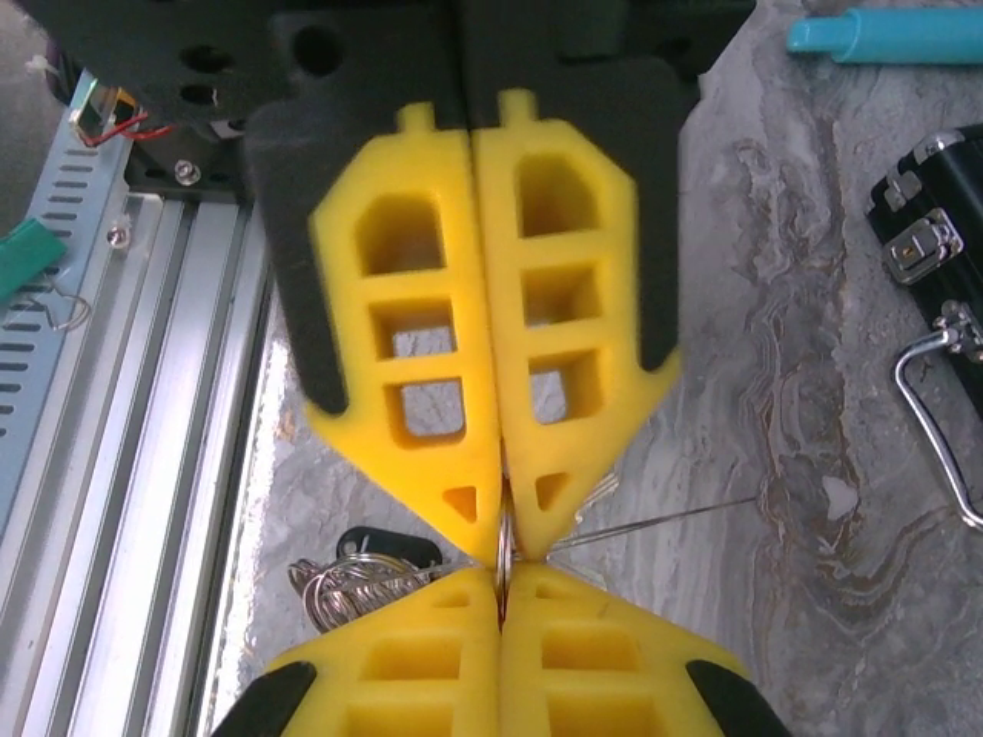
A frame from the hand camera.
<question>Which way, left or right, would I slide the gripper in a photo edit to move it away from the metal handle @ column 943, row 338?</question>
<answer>Left</answer>
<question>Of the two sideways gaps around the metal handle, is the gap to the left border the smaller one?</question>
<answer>No</answer>
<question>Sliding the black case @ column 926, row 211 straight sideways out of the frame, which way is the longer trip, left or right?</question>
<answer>Left</answer>
